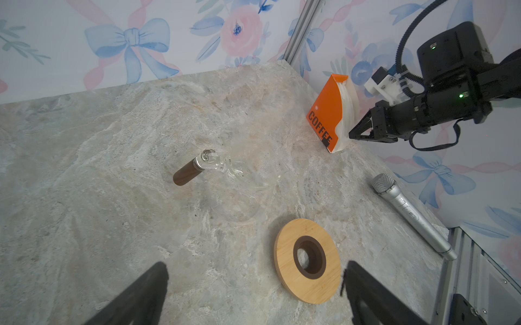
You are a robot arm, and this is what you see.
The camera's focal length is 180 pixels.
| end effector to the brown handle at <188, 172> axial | 166 mm |
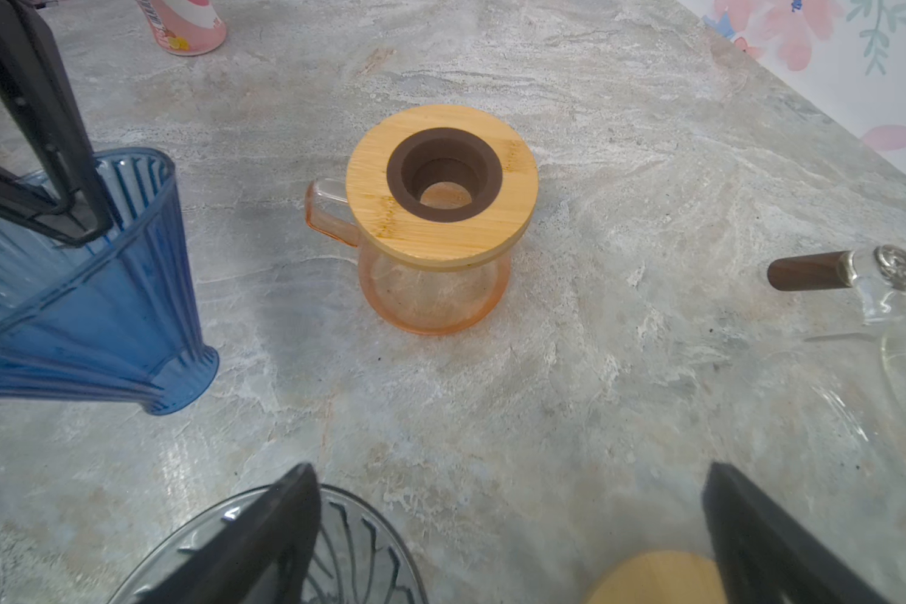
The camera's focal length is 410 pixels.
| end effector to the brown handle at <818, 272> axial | 152 mm |
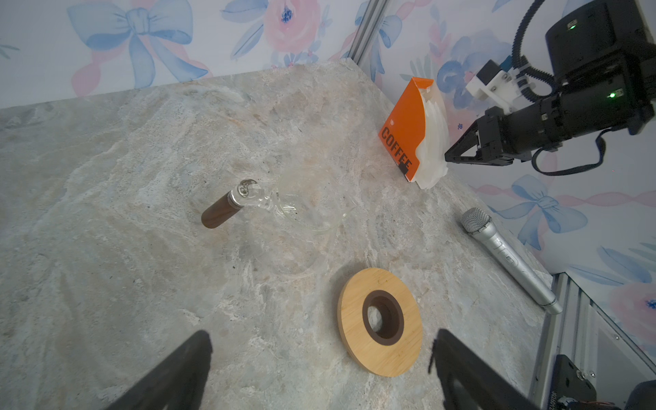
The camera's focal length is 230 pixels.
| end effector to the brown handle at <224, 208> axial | 151 mm |
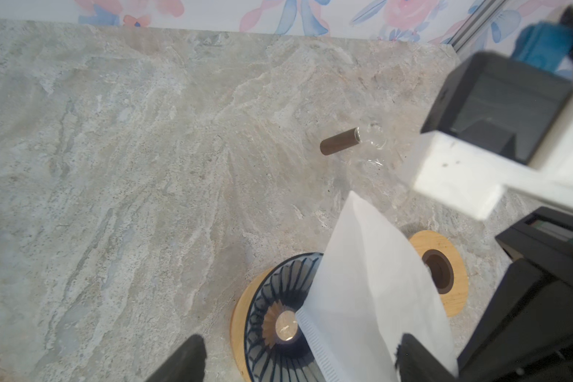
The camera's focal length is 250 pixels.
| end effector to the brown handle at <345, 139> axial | 274 mm |
